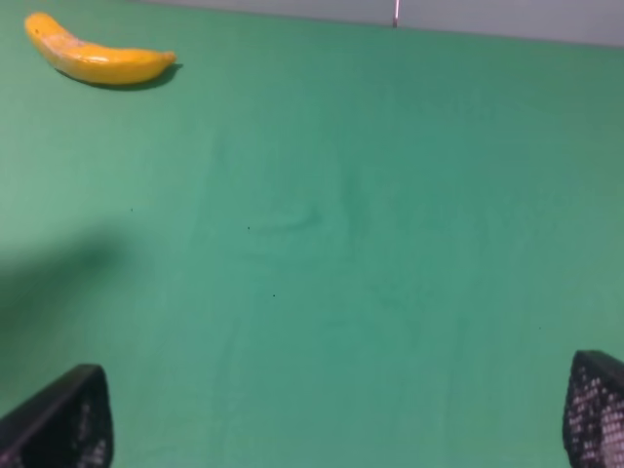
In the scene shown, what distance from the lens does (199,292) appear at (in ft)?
1.443

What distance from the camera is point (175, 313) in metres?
0.429

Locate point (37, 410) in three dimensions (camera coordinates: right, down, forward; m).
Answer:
(-0.042, 0.027, 0.091)

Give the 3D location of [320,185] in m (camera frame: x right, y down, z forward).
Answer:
(0.005, -0.043, 0.512)

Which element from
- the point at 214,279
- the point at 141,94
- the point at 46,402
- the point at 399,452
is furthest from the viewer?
the point at 141,94

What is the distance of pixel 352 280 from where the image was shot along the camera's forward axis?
0.446m

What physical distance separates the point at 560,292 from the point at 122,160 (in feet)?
1.252

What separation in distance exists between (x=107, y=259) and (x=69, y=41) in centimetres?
27.7

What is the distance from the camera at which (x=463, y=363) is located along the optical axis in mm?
399

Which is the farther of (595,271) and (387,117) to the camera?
(387,117)

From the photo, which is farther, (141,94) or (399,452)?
(141,94)

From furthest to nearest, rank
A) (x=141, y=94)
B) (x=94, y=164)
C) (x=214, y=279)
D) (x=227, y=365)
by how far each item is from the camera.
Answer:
(x=141, y=94) → (x=94, y=164) → (x=214, y=279) → (x=227, y=365)

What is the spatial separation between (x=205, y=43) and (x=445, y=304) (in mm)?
409

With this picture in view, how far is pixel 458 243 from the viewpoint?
468mm

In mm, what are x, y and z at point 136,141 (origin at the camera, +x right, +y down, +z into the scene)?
(-165, -86, 553)

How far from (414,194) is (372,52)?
0.716 feet

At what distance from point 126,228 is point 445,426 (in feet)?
0.940

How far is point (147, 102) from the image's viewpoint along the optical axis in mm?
591

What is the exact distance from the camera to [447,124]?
1.851 feet

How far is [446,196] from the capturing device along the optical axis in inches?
19.75

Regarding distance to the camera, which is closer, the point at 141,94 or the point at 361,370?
the point at 361,370

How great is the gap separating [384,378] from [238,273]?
0.136 meters

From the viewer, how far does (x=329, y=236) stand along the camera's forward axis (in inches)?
18.66
